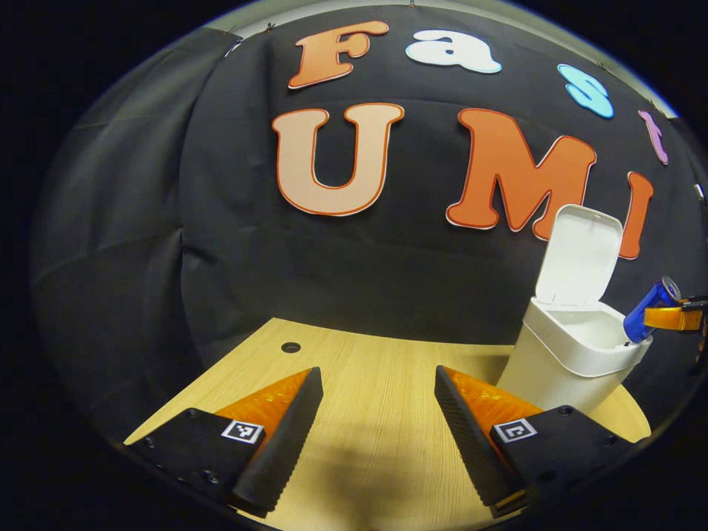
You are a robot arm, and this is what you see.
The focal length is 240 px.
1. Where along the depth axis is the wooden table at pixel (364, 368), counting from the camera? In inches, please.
About 22.2 inches.
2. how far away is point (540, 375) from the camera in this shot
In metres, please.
It's about 0.243 metres away.
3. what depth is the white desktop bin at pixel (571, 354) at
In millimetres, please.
Roughly 181 millimetres from the viewpoint.
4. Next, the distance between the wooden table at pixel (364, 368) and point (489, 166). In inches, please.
It comes to 24.9 inches.
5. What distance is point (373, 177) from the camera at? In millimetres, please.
Close to 499 millimetres.
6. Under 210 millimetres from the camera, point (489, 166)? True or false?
False
